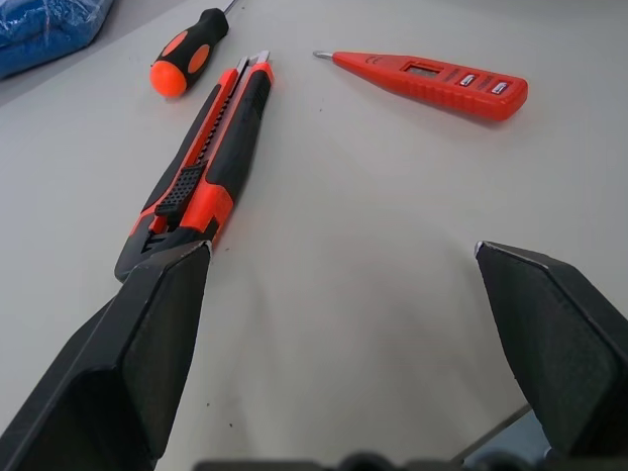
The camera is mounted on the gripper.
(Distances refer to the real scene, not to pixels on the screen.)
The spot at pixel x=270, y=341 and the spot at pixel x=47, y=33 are 364 millimetres apart.
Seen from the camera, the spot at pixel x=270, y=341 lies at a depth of 122 millimetres.
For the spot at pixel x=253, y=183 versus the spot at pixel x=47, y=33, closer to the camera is the spot at pixel x=253, y=183.
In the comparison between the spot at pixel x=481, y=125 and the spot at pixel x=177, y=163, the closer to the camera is the spot at pixel x=481, y=125.
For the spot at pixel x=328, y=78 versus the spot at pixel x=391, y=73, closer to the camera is the spot at pixel x=391, y=73.
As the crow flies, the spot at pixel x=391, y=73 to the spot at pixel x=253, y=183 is 78 millimetres.
